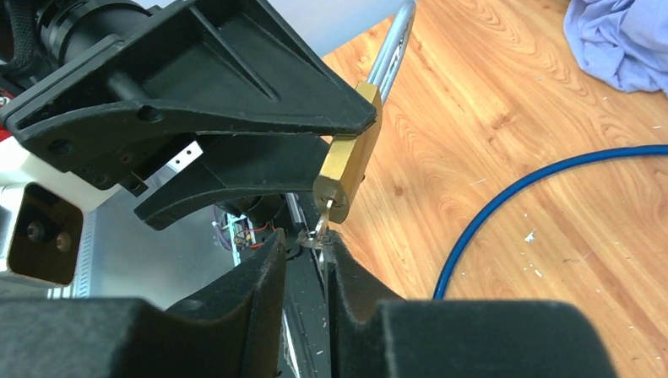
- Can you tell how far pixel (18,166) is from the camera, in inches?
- 5.7 in
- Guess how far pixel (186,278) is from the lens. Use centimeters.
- 60.6 cm
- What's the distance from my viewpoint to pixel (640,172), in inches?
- 16.3 in
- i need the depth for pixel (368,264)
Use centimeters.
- 49.3 cm
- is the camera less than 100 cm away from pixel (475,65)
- Yes
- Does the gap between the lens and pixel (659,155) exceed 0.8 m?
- No
